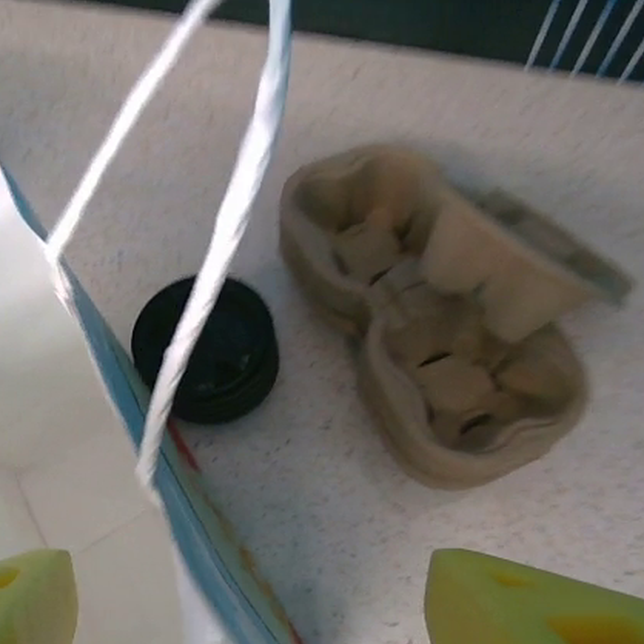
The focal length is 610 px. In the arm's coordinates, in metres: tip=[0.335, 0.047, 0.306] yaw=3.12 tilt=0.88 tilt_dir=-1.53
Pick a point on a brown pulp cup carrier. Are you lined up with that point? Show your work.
Brown pulp cup carrier: at (452, 285)
Spot straight below the gripper: (283, 609)
Gap right in the picture ≈ 0.089 m
Gap up in the picture ≈ 0.143 m
Picture right, in the arm's axes = (cos(yaw), sin(yaw)) = (cos(3.12), sin(3.12)) = (-1.000, 0.022)
Picture up, in the arm's axes = (-sin(yaw), cos(yaw)) = (-0.022, -1.000)
Move = gap right · picture right + gap up · picture up = 0.089 · (-1.000, 0.022) + 0.143 · (-0.022, -1.000) = (-0.092, -0.141) m
New position = tip + move = (0.335, 0.047) + (-0.092, -0.141) = (0.243, -0.094) m
Distance to move = √((-0.092)² + (-0.141)²) = 0.168 m
Lined up (within 0.02 m)? 0.168 ≥ 0.02, so no
